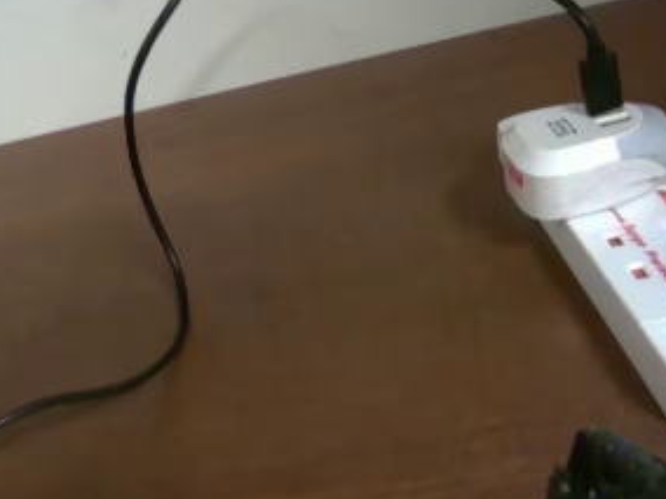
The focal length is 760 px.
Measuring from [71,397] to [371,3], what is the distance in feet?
1.276

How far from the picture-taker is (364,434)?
31.2 cm

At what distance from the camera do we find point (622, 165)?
350 millimetres

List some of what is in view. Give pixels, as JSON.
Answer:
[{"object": "cable", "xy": [153, 207]}]

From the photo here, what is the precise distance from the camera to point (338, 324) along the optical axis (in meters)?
0.364

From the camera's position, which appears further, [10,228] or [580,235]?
[10,228]

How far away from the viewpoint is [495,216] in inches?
16.32

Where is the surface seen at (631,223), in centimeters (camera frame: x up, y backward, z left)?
(1.2, -34.7, -12.4)

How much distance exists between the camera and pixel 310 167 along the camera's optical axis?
48.9 centimetres

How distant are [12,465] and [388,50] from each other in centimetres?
43.1

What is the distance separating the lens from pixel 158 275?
42.2cm

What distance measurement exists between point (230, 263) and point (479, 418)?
0.164 metres

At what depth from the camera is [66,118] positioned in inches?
23.76

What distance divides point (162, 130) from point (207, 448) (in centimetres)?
32.3

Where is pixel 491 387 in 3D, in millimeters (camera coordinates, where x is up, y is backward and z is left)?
(-54, -323, -61)

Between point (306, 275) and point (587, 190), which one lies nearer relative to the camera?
point (587, 190)

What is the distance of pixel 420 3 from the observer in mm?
598
